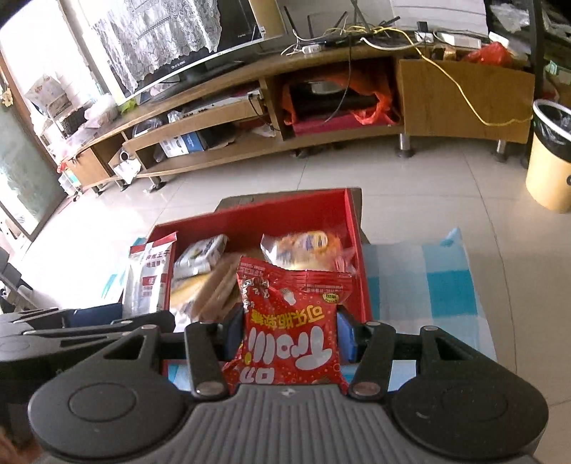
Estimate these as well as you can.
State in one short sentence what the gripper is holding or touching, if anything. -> The gripper is holding a red packet with a white pattern.
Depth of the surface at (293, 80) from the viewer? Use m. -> 0.716 m
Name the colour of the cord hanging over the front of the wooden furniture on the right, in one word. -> Yellow
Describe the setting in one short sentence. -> It is a room with a pale tiled floor and a wooden TV stand at the back.
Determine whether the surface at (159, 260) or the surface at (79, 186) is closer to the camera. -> the surface at (159, 260)
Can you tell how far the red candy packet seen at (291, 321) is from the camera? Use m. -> 0.128 m
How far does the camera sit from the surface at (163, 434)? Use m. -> 0.038 m
